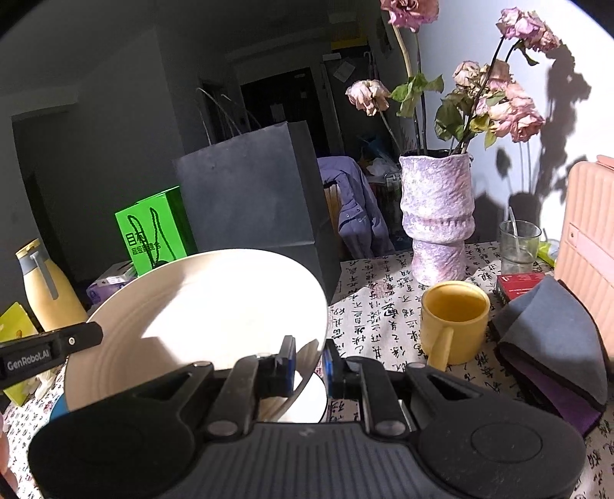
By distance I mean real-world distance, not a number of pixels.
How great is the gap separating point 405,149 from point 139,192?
2705mm

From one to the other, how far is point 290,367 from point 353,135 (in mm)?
3109

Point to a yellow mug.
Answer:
(452, 318)

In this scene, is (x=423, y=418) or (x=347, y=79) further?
(x=347, y=79)

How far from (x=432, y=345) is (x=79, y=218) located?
3753mm

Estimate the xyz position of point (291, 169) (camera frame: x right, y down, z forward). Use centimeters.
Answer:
(-2.6, -16.5, 41.5)

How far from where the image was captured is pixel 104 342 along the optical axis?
170mm

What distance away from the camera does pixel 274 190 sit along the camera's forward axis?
0.444 metres

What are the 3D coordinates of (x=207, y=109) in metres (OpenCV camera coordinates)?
(-1.273, -2.111, 2.993)

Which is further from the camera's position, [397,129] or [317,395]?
[397,129]

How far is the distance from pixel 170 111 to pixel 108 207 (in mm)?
1337

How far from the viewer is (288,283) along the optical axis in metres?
0.201

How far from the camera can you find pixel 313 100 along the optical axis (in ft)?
12.611

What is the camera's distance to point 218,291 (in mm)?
220

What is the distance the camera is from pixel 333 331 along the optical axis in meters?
0.465

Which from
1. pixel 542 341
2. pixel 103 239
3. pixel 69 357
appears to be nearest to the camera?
pixel 69 357

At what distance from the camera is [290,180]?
0.426 metres

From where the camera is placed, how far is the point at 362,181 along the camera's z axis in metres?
1.136
